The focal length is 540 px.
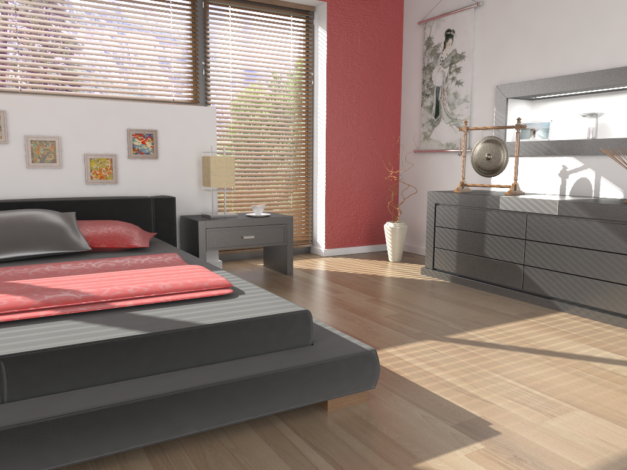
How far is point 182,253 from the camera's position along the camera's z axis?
9.74 feet

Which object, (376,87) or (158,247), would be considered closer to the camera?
(158,247)

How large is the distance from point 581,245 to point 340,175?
7.34 ft

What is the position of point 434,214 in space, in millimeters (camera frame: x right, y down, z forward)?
(854, -145, 3833)

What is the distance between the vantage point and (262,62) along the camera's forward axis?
4.38 m

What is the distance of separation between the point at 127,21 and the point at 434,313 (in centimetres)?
290

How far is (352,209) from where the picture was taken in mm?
4791

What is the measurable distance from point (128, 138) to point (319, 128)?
64.7 inches

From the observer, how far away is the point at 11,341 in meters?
1.50

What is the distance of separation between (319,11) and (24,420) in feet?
13.2

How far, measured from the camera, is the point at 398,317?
2.86 metres

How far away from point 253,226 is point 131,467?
2.39 metres

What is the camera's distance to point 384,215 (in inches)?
196

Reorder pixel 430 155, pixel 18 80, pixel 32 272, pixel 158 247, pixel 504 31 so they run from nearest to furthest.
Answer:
1. pixel 32 272
2. pixel 158 247
3. pixel 18 80
4. pixel 504 31
5. pixel 430 155

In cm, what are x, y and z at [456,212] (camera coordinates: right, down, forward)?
(96, -15, 365)

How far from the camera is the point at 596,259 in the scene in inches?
111

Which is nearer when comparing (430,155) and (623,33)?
(623,33)

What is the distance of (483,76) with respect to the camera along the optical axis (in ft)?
13.4

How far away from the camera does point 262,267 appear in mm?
4197

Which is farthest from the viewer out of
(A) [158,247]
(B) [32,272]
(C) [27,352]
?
(A) [158,247]

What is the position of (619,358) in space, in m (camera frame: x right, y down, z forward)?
(1.28, 0.52, 2.27)

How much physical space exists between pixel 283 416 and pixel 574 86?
9.44 feet

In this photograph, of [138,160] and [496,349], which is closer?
[496,349]
